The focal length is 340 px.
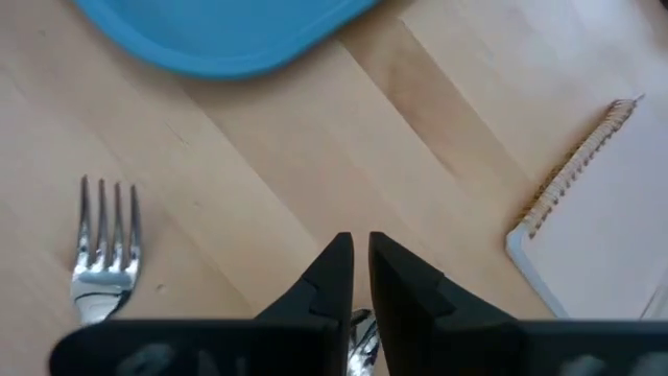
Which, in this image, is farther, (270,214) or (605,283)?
(605,283)

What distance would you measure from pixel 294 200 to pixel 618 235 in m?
0.219

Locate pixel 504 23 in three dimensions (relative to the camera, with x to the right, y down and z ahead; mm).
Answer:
(124, -121, 243)

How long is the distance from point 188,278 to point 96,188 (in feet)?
0.198

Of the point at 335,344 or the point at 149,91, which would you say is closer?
the point at 335,344

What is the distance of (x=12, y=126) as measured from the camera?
0.152 m

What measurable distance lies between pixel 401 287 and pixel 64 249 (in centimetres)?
15.6

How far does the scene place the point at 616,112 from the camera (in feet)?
0.824

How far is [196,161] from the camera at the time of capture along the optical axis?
17.2 centimetres

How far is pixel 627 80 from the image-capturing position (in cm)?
27.0

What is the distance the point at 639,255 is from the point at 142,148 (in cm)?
31.6

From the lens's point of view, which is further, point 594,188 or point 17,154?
point 594,188

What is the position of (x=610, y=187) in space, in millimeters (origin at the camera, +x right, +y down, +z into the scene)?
(191, -1, 231)

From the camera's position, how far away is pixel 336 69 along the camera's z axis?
201 millimetres

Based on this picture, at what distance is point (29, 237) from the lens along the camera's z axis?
5.82 inches

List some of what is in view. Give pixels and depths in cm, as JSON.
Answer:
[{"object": "fork", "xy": [104, 260], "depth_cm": 15.3}]

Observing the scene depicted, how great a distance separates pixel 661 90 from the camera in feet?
0.911

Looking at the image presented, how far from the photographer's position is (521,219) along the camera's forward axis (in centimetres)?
22.0
